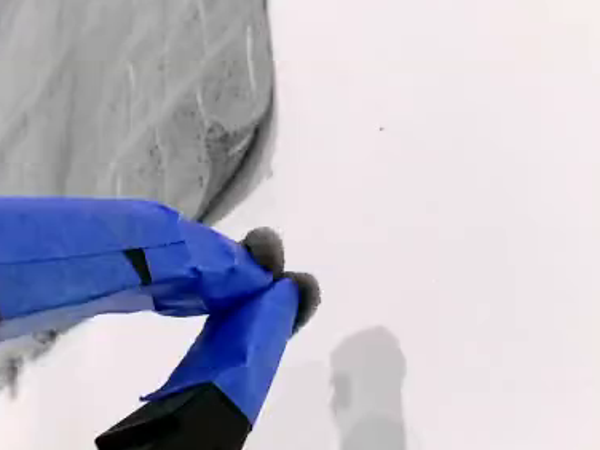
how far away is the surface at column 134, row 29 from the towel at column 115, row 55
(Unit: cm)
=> 1.7 centimeters
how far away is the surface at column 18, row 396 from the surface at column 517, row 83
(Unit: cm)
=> 24.0 centimeters
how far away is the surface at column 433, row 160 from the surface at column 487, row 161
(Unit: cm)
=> 1.5 centimeters
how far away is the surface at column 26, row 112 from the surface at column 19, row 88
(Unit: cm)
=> 2.8 centimeters
